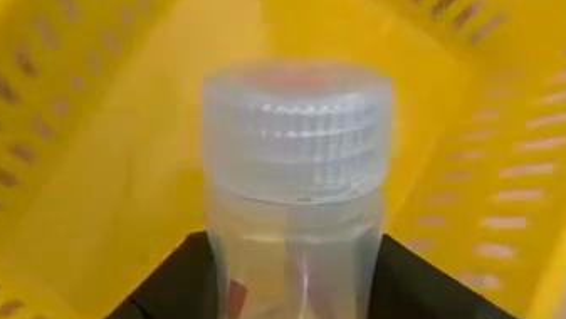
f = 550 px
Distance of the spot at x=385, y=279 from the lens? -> 3.5 inches
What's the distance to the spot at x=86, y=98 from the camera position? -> 5.5 inches
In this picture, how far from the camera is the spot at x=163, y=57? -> 6.0 inches
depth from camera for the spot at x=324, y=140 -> 3.5 inches
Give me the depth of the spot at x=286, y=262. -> 3.6 inches
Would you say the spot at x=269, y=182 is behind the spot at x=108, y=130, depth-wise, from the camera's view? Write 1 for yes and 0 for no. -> 0
